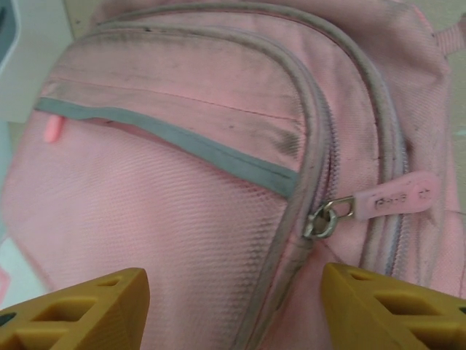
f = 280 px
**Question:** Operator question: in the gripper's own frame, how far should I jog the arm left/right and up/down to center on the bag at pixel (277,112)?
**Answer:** Right 1.7 cm, then up 4.5 cm.

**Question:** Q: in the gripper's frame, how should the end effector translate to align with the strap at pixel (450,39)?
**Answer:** Right 10.8 cm, then up 7.0 cm.

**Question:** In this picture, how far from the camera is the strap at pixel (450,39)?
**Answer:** 14.0 cm.

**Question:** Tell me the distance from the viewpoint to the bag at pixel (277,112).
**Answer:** 10.8 cm.

